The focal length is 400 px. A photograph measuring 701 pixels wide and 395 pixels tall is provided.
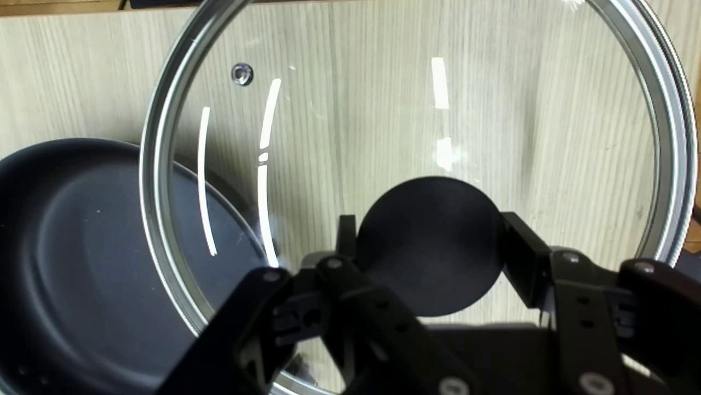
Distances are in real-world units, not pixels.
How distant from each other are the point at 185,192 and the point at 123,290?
0.416 ft

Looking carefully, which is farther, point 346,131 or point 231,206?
point 346,131

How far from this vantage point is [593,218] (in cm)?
33.6

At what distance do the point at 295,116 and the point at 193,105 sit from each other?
0.09 m

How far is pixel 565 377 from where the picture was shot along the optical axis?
0.07 meters

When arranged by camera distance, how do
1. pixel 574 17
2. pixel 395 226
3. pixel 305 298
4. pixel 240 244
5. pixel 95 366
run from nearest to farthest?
pixel 305 298, pixel 395 226, pixel 574 17, pixel 240 244, pixel 95 366

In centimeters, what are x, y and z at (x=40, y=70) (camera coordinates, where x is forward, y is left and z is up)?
(33.9, 26.6, 10.4)

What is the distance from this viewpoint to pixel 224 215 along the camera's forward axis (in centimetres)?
35.4

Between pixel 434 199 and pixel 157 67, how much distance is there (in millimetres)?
285

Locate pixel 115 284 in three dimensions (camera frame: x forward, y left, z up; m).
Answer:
(0.382, 0.228, -0.087)

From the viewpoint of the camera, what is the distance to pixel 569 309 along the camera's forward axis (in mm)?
90

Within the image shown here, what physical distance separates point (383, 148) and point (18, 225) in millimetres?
332

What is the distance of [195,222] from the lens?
0.36 metres

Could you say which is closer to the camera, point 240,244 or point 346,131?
point 346,131

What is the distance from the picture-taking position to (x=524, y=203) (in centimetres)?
33.7

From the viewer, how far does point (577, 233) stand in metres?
0.34

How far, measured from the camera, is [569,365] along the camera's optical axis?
7.3cm

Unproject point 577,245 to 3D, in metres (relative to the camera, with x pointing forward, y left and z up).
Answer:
(0.343, -0.191, -0.045)

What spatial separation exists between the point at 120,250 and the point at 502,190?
0.35 m

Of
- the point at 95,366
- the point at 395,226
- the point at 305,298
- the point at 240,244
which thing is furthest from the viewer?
the point at 95,366

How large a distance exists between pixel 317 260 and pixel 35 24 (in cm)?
36.1

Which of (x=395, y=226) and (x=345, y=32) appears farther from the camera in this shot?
(x=345, y=32)

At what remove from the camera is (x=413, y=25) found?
30.9 cm
